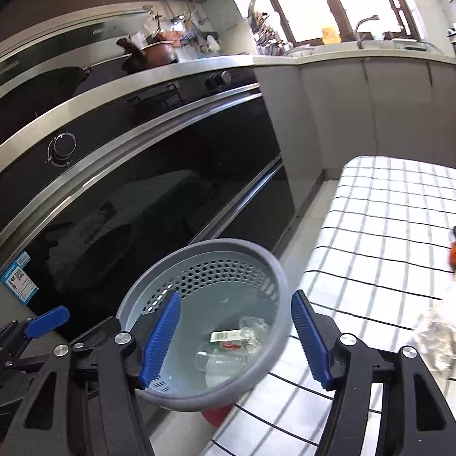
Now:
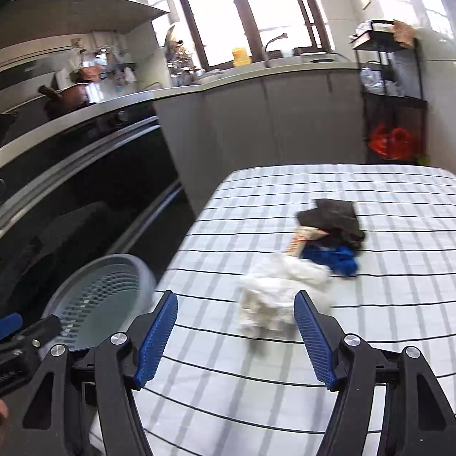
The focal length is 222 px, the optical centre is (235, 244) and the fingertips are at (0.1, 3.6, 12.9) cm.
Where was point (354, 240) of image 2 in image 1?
out of view
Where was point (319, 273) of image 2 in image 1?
out of view
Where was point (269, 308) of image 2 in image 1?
out of view
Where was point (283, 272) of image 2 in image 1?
out of view
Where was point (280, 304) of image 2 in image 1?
out of view
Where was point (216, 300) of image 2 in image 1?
[378, 321]
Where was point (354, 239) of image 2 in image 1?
out of view
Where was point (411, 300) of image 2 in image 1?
out of view
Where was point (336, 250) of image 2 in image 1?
out of view
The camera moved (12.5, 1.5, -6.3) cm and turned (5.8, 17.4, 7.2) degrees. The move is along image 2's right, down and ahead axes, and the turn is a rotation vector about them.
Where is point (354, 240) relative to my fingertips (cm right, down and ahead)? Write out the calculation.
In image 1: out of view, so can't triangulate
Depth by eye ≈ 26.6 cm
Right of the camera ≈ 15.8 cm
Down from the camera ≈ -0.5 cm
From the fingertips = (right, down, depth) - fingertips = (15.8, -0.5, 26.6) - (0.1, 3.6, 12.9) = (15.7, -4.1, 13.7) cm
Between the fingers? no
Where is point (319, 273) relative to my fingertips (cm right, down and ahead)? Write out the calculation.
In image 1: out of view, so can't triangulate
Depth by eye ≈ 22.1 cm
Right of the camera ≈ 8.8 cm
Down from the camera ≈ 3.1 cm
From the fingertips = (right, down, depth) - fingertips = (8.8, 3.1, 22.1) - (0.1, 3.6, 12.9) = (8.7, -0.5, 9.2) cm
Between the fingers? no
